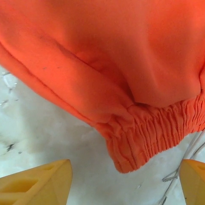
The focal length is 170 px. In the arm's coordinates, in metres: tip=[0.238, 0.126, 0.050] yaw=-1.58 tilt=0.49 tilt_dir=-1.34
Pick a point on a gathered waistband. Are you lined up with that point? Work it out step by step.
Gathered waistband: pixel (159, 128)
Where the gripper would land: (113, 151)
Error right in the picture: about 0.037 m
Error up in the picture: about 0.007 m
Picture right, in the arm's axes = (cos(yaw), sin(yaw)) = (cos(-1.58), sin(-1.58)) = (-0.009, -1.000)
Picture up, in the arm's axes = (-sin(yaw), cos(yaw)) = (1.000, -0.009)
Move = error right * picture right + error up * picture up = 0.037 * (-0.009, -1.000) + 0.007 * (1.000, -0.009) = (0.007, -0.037) m
Goal = tip + move = (0.238, 0.126) + (0.007, -0.037) = (0.245, 0.089) m
Length of the move = sqrt(0.007^2 + (-0.037)^2) = 0.038 m
Lined up (within 0.02 m)? 0.038 >= 0.02, so no
